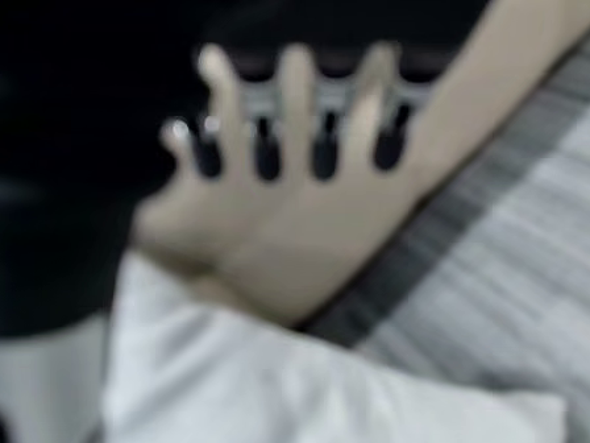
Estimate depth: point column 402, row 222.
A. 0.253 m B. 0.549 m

B

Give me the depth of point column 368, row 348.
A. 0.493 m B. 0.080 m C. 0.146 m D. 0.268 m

A

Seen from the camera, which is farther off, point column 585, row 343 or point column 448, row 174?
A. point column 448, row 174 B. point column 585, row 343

A

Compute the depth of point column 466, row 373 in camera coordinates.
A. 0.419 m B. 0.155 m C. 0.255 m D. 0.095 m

A

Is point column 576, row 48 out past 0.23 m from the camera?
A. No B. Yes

B

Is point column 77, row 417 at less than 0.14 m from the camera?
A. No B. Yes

B

